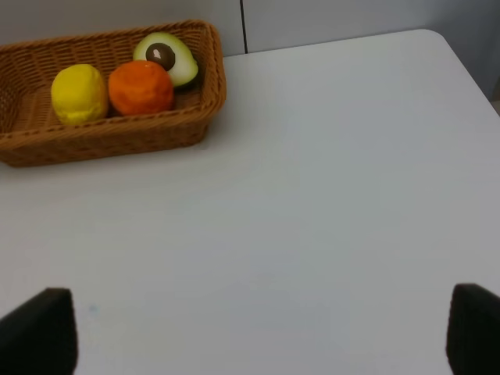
Does the tan basket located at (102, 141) appear on the left or right relative to the tool tip?
=> With the gripper as reference, the tan basket sits to the left.
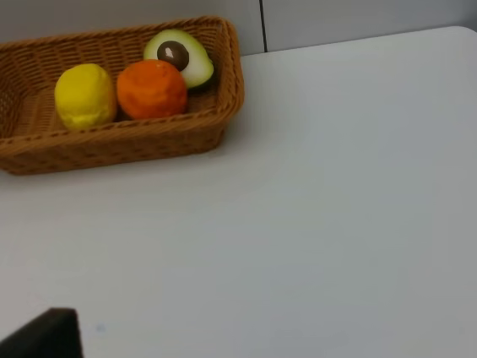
Does the basket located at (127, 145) appear on the left or right relative to the tool tip?
=> With the gripper as reference, the basket sits to the left.
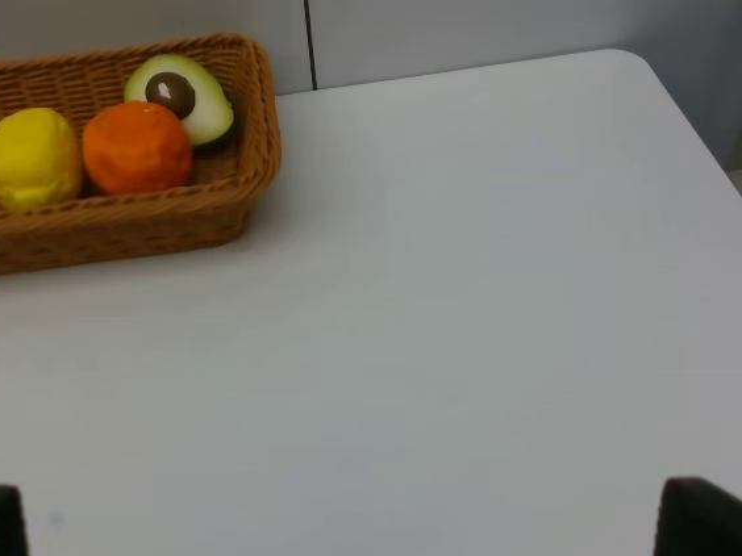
Does the tan basket located at (99, 230) appear on the left or right relative to the tool tip?
=> With the gripper as reference, the tan basket located at (99, 230) sits to the left.
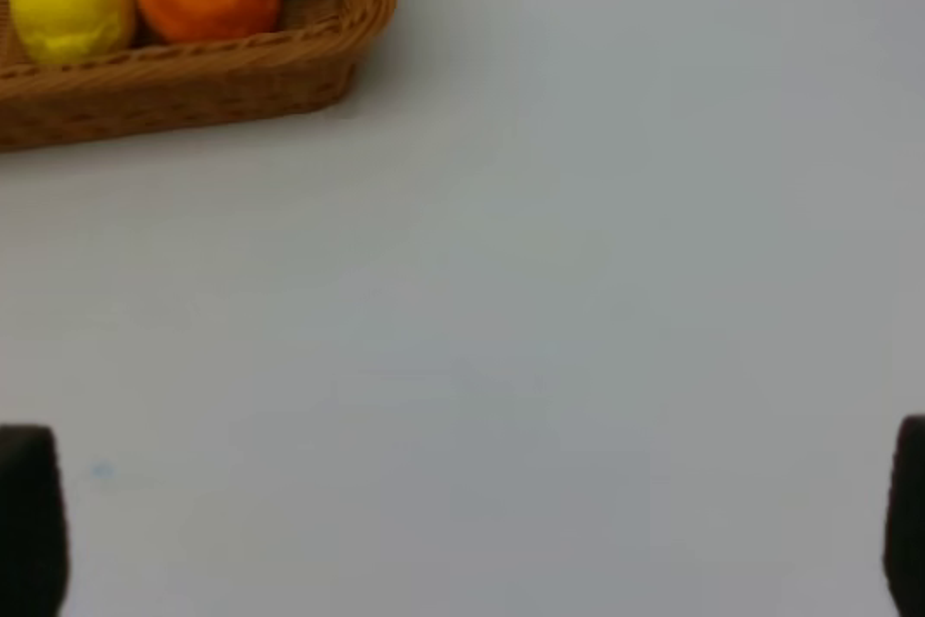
Does the orange-tan basket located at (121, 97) appear on the left or right relative to the tool tip?
=> With the gripper as reference, the orange-tan basket sits to the left.
